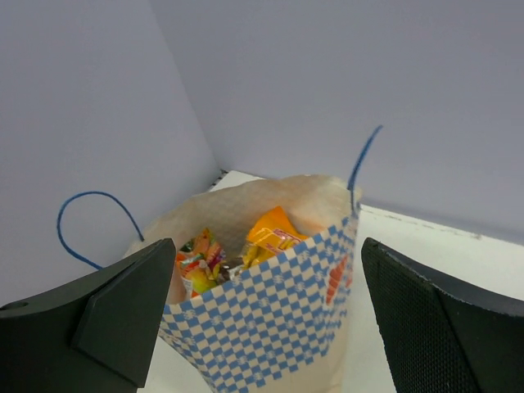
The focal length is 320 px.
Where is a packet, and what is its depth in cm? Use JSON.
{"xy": [273, 233], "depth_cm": 50.3}
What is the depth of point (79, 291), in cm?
8.5
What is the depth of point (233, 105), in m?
0.767
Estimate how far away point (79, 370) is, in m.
0.077
